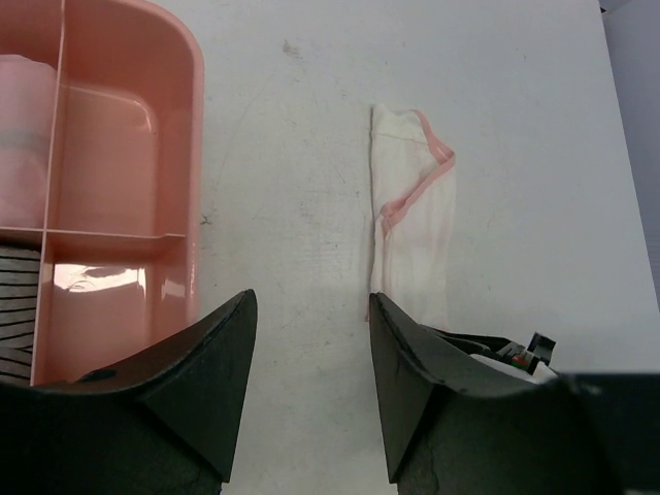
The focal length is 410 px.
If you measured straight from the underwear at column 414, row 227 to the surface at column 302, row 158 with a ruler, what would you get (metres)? Approx. 0.127 metres
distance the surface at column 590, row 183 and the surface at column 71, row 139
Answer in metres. Approx. 0.634 metres
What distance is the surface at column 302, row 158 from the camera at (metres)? Approx. 0.335 metres
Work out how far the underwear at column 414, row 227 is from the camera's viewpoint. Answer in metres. Approx. 0.387 metres
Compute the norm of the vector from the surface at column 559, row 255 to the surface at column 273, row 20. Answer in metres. Approx. 0.429 metres
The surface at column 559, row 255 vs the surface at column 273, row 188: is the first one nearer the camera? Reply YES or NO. NO
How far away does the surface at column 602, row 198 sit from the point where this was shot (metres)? Approx. 0.593 metres
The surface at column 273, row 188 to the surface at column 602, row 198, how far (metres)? Approx. 0.527 metres
